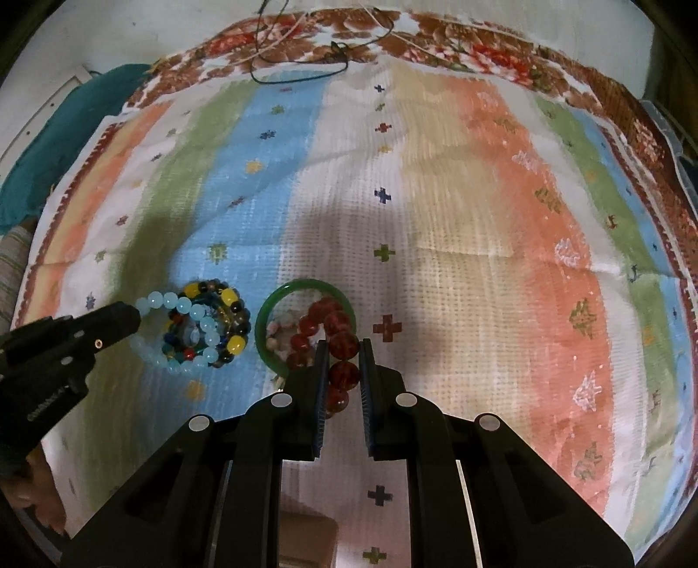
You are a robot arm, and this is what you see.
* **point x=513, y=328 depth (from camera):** 176 millimeters
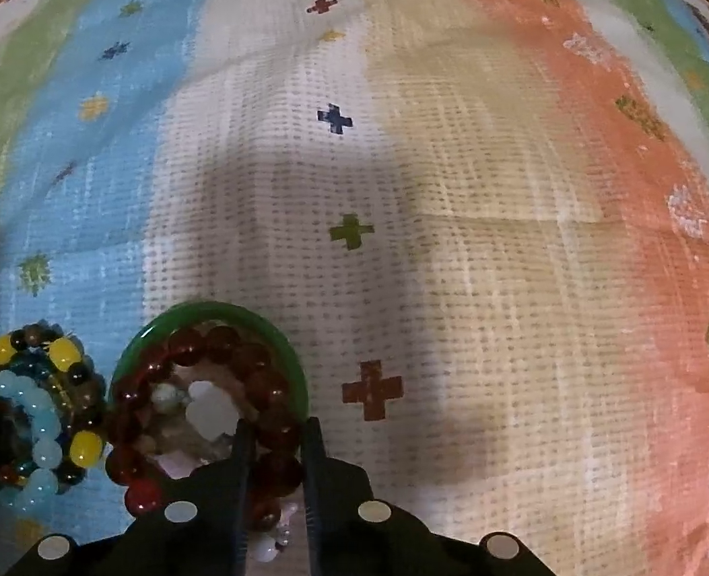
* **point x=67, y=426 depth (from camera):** 120 millimeters
